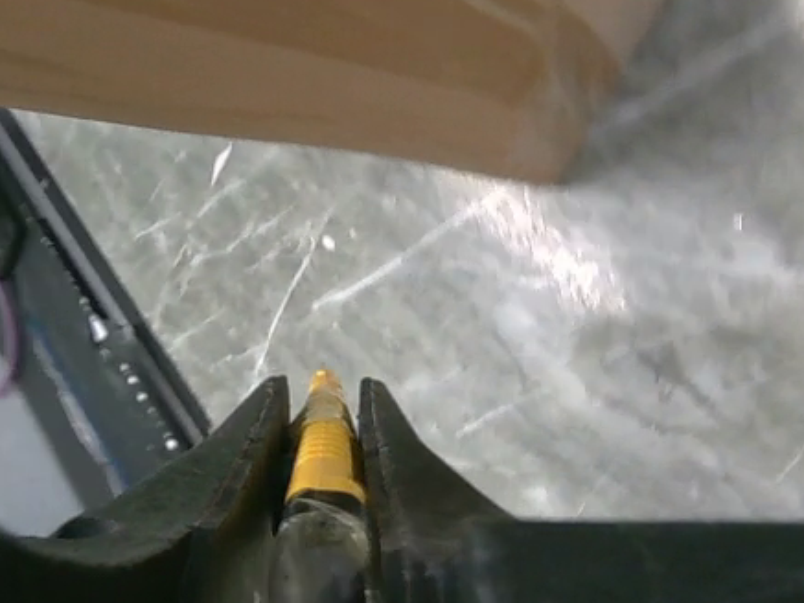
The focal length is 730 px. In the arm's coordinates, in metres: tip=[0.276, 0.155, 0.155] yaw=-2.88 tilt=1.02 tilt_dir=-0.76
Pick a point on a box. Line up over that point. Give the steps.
Box: pixel (447, 17)
Spot straight below the gripper: (595, 339)
Offset right in the picture ≈ 0.009 m (measured parallel to the ground, though from here the point appears left of the landing spot)
Offset up in the picture ≈ 0.083 m
Picture right, in the arm's axes = (cos(yaw), sin(yaw)) = (cos(-2.88), sin(-2.88)) = (-0.966, -0.259)
Picture up, in the arm's axes = (-sin(yaw), cos(yaw)) = (0.259, -0.966)
Move = offset right × picture right + offset up × picture up = 0.009 × (-0.966, -0.259) + 0.083 × (0.259, -0.966) = (0.013, -0.083) m
Goal = tip + move = (0.276, 0.155) + (0.013, -0.083) = (0.289, 0.072) m
Distance to move = √(0.013² + (-0.083)²) = 0.084 m
Already lined up (within 0.02 m)? 0.084 ≥ 0.02, so no
